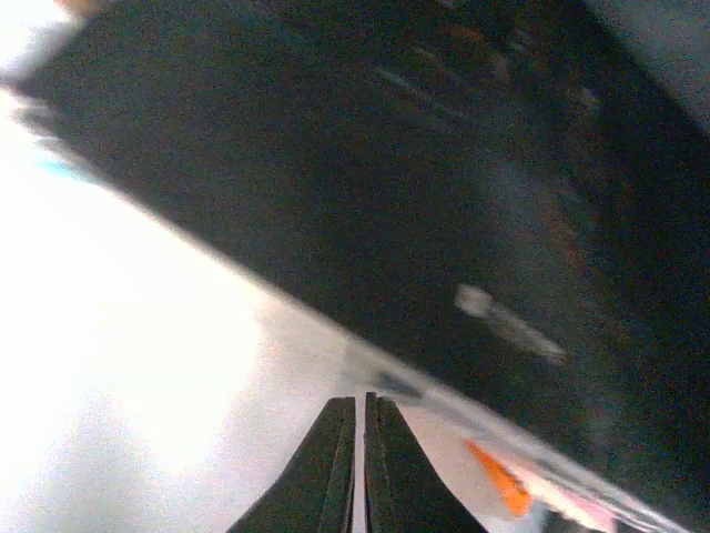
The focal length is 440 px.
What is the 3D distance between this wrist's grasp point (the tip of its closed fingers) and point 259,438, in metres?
0.045

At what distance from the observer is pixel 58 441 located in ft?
0.322

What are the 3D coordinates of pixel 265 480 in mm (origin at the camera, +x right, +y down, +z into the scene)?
(-26, 62, 124)

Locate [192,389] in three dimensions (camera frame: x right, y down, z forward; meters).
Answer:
(-0.044, 0.033, 0.117)

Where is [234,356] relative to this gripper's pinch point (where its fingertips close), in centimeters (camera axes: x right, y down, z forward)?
(-3.6, -0.8, 2.9)

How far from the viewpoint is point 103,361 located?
106mm

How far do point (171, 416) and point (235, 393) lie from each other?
0.058 ft

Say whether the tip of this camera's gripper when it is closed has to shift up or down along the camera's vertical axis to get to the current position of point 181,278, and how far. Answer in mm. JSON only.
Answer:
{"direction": "up", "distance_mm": 30}

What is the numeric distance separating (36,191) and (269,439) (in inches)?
3.49

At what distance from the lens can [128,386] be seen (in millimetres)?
109

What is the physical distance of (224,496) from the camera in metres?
0.117

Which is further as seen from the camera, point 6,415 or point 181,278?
point 181,278

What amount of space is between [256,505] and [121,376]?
0.229ft

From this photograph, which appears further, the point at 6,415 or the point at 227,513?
the point at 227,513

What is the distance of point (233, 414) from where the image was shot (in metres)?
0.122

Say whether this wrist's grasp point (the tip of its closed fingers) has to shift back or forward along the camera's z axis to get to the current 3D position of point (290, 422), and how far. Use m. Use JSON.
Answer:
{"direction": "forward", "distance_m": 0.036}

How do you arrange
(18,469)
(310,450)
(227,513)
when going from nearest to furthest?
(310,450), (18,469), (227,513)

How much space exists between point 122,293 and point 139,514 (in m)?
0.054

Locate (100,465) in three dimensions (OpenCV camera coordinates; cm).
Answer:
(-6.1, 4.8, 10.2)

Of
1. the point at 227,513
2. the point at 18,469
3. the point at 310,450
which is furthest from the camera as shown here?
the point at 227,513

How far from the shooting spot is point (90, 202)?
0.360 feet

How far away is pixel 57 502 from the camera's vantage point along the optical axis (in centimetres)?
9.6

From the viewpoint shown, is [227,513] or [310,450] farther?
[227,513]

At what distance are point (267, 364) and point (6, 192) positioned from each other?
0.078 metres

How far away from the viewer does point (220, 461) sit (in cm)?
11.8

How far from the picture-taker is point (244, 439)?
123mm
